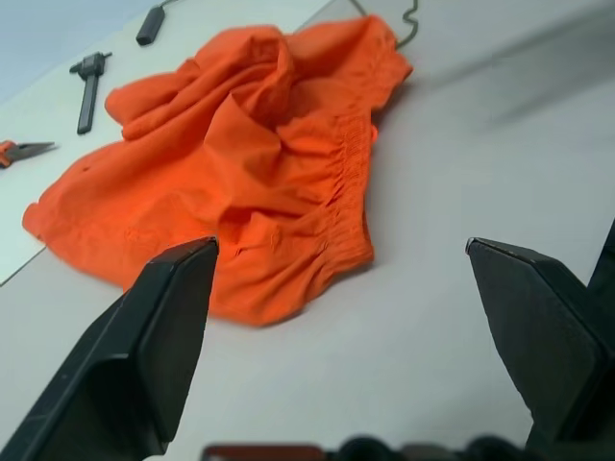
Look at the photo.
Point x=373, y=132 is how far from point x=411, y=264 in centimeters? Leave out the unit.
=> 10.3
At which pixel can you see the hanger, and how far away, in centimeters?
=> Hanger not found
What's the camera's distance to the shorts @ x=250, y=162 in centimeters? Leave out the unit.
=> 24.9
